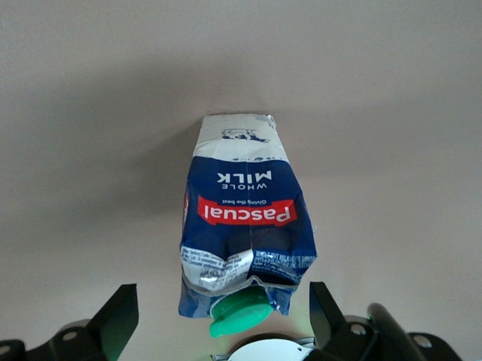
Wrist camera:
* **the green cap near (245, 308) lateral displacement:** Right by 0.012 m
* **gripper-frame vertical shift to the green cap near (245, 308):** Down by 0.001 m
